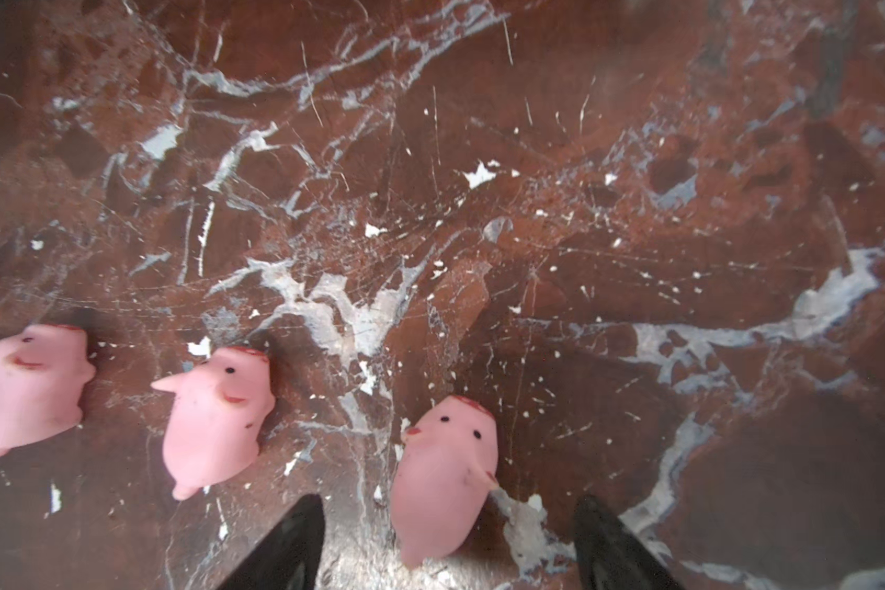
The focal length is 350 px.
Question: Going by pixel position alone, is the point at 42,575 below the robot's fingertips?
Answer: yes

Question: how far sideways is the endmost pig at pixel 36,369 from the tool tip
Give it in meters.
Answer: left: 0.160 meters

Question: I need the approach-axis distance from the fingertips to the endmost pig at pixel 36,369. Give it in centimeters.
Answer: 4.9 centimeters

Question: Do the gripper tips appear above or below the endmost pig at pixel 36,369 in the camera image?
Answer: below

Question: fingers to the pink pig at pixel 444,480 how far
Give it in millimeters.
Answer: 14 millimeters

